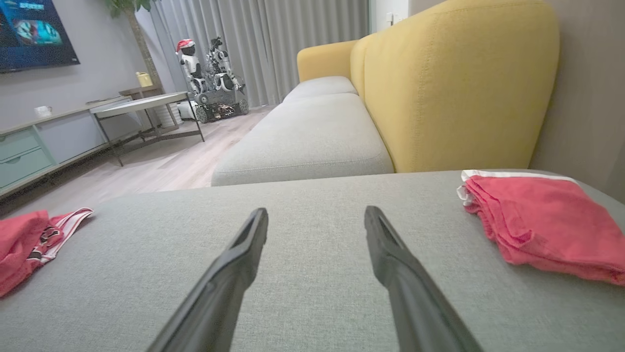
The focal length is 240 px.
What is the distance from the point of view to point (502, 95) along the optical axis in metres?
0.504

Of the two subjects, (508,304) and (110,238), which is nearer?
(508,304)

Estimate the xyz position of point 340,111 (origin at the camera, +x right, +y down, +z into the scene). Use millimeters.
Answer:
(124, -380, 1083)

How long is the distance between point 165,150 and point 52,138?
0.812 metres

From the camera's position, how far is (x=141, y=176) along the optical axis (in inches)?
70.08

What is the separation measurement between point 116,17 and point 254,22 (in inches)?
64.98

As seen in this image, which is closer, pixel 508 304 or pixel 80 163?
pixel 508 304

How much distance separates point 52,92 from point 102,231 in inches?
109.74

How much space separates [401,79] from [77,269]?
764mm

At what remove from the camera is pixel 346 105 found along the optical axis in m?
1.205

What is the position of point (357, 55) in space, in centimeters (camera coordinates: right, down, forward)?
(34.7, -109.0, 185.6)

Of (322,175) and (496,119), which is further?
(322,175)

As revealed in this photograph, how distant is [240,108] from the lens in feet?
11.041

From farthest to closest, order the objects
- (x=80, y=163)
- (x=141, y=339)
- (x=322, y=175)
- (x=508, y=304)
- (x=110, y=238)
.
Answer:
(x=80, y=163)
(x=322, y=175)
(x=110, y=238)
(x=141, y=339)
(x=508, y=304)

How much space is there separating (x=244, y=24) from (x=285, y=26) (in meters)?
0.584

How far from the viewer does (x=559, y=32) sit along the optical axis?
469 mm

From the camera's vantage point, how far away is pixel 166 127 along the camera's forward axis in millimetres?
3088

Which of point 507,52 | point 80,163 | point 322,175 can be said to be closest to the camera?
point 507,52

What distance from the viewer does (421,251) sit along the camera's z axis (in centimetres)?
28.9

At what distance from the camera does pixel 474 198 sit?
1.071 ft

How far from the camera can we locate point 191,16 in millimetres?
3332

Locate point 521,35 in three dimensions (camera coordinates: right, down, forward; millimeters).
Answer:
(413, -316, 452)

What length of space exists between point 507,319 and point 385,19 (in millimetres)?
2706
